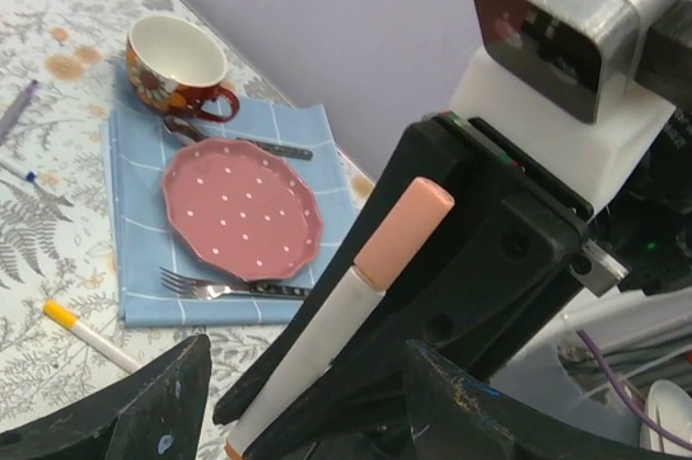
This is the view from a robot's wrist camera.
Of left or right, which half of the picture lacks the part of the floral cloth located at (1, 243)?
right
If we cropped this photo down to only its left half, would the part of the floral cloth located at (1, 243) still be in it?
yes
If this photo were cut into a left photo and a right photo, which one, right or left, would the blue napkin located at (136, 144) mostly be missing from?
right
